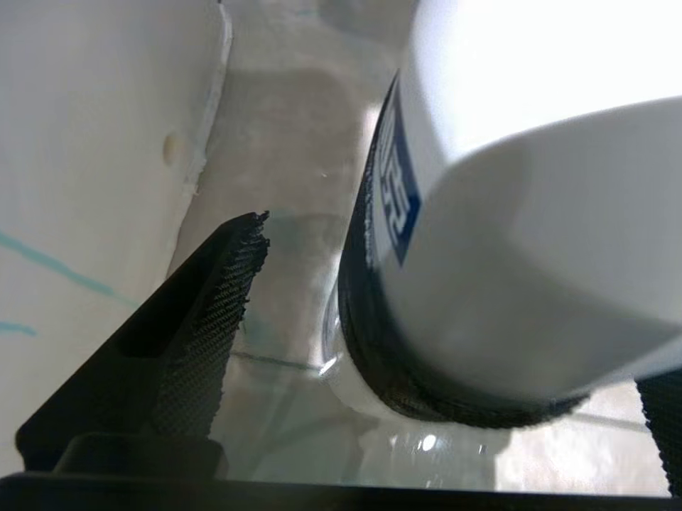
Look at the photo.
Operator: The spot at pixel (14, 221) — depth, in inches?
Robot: 6.3
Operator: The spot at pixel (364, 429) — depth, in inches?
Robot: 9.7
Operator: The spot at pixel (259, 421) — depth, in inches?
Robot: 9.7
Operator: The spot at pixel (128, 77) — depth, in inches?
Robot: 8.8
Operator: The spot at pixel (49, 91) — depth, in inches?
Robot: 6.8
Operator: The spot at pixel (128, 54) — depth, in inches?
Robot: 8.7
